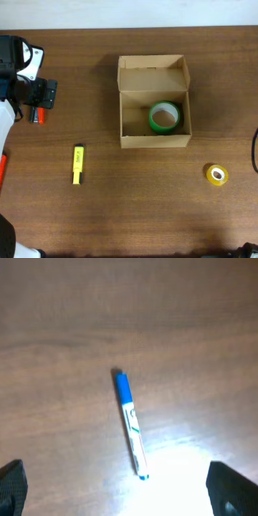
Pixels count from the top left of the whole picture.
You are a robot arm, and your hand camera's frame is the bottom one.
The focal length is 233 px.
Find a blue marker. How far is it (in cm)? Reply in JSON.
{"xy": [131, 424], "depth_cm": 29.4}
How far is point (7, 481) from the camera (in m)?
0.078
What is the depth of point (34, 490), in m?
0.277
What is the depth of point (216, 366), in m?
0.336
